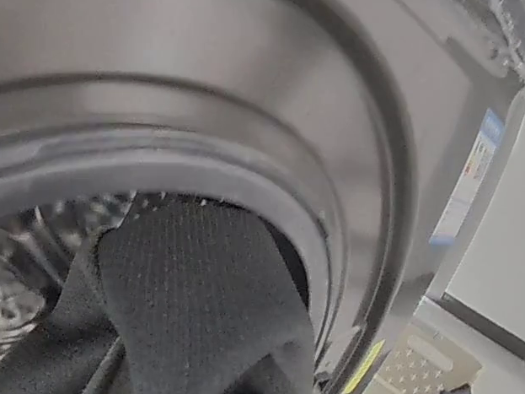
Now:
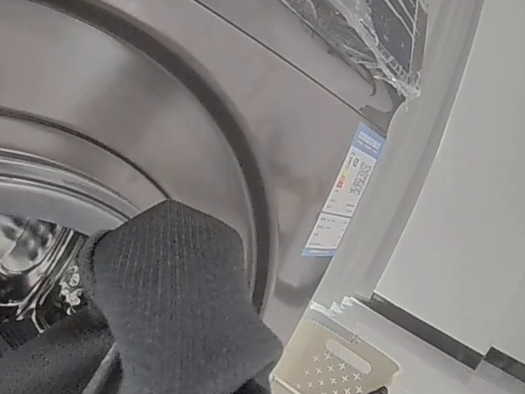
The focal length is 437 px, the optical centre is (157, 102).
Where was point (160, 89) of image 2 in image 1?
[334, 69]
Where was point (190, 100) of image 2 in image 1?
[357, 81]
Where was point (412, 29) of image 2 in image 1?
out of view
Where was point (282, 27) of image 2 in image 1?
[438, 9]
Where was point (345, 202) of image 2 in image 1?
[467, 188]
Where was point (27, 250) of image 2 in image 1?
hidden
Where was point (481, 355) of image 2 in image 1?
out of view
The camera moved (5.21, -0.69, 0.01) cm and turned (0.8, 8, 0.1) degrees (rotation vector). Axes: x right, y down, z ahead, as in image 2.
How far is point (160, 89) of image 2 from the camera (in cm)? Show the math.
Match in image 1: (334, 69)
Lens distortion: too large to triangulate
Depth ≈ 19.6 cm
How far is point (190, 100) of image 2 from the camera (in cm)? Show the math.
Match in image 1: (357, 81)
Lens distortion: too large to triangulate
Depth ≈ 20.7 cm
